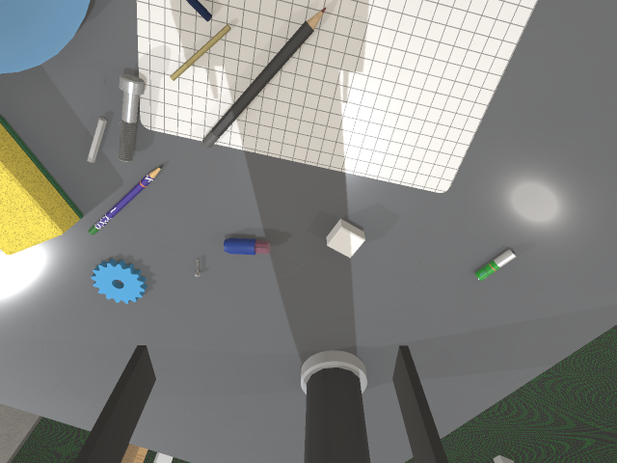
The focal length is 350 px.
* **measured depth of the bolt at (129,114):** 0.292 m
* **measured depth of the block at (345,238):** 0.347 m
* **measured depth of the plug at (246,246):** 0.360 m
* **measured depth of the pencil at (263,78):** 0.281 m
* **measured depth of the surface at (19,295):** 0.419 m
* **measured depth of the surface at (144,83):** 0.284 m
